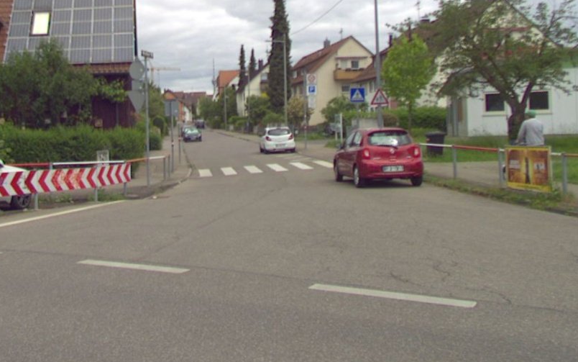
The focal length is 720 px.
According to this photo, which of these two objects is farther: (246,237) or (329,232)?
(329,232)

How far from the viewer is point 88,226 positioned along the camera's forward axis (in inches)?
483

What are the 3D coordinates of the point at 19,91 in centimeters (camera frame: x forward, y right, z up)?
(2192, -866, 277)

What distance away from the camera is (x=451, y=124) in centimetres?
5445

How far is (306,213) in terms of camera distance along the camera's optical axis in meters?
13.7

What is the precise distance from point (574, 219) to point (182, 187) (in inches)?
533

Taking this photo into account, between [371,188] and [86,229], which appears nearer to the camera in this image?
[86,229]

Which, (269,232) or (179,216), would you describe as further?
(179,216)

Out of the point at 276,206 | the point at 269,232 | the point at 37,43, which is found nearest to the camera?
the point at 269,232

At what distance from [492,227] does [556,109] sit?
27.9 metres

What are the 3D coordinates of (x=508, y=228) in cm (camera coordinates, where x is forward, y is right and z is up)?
(1160, 316, -66)

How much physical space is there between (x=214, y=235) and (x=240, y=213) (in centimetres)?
319

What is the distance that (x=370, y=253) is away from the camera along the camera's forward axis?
9252mm

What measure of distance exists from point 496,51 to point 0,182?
21.2 metres

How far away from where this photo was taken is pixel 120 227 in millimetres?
11940

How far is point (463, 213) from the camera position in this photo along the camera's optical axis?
13.7 m

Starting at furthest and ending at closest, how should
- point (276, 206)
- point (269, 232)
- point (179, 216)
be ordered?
point (276, 206) → point (179, 216) → point (269, 232)

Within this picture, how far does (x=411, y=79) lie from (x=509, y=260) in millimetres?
41594

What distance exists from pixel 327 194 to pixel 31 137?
9932 mm

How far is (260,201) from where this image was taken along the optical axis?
16.6 m

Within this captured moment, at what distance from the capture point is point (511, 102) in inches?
1488

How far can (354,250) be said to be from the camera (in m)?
9.54

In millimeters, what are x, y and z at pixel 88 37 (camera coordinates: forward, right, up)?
(25969, -7513, 5231)
